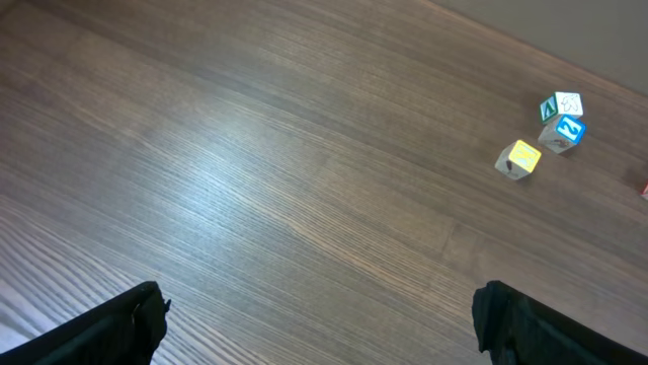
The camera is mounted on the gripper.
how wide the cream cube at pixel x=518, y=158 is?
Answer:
0.038 m
